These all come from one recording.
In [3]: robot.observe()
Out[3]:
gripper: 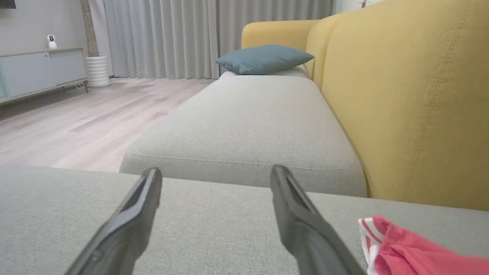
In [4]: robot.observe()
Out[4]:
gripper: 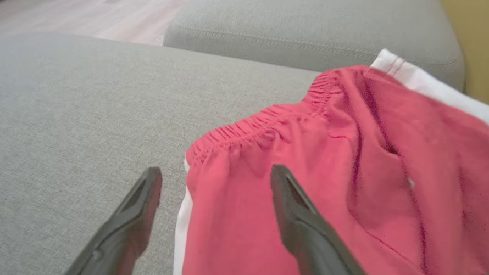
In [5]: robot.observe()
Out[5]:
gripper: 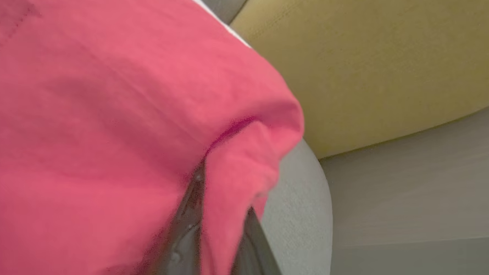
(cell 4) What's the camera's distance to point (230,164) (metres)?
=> 0.15
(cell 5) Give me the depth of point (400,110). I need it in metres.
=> 0.42
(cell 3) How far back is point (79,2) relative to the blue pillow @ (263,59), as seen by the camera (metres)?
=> 1.50
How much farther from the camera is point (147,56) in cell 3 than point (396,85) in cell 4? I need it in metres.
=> 3.65
